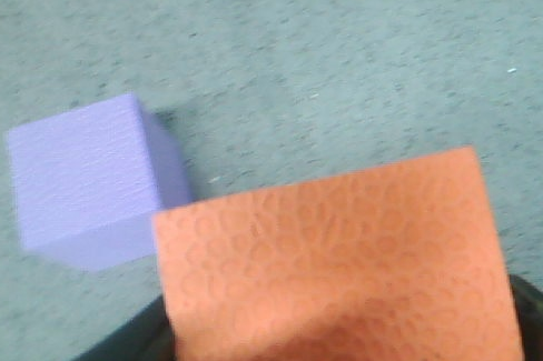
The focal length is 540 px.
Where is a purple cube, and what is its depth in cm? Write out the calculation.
Pixel: (98, 167)
Edges: (17, 210), (181, 161)
Apparent size = √((181 - 17)² + (210 - 161)²) = 171 px
Actual size ≈ 7.8 cm
Depth = focal length × actual size / apparent size = 540 × 7.8 / 171 = 24.6 cm
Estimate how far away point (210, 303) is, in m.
0.092
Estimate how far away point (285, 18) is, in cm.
33.1
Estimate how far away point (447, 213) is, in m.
0.096
